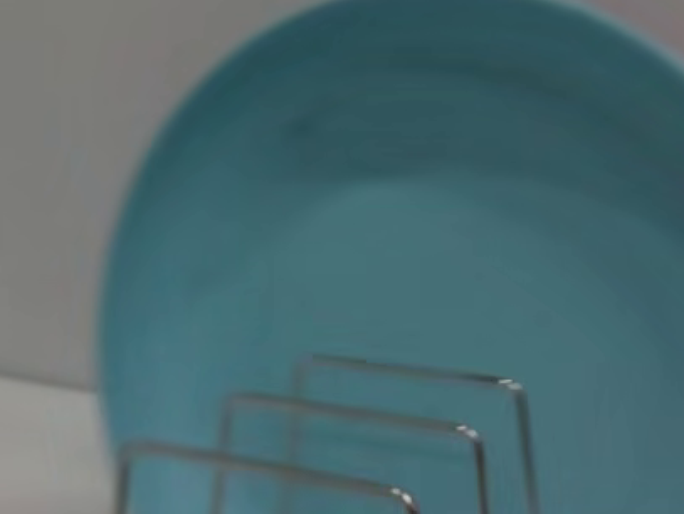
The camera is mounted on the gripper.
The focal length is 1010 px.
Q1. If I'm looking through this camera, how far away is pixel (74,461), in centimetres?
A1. 59.5 cm, roughly.

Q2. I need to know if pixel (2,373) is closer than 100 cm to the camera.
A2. Yep

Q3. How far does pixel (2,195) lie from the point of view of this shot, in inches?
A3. Somewhere near 26.0 in.

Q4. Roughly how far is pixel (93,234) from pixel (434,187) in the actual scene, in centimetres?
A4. approx 28.0 cm

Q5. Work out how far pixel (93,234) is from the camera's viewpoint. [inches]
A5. Roughly 24.8 in.

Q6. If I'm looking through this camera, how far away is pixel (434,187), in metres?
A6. Maybe 0.426 m.

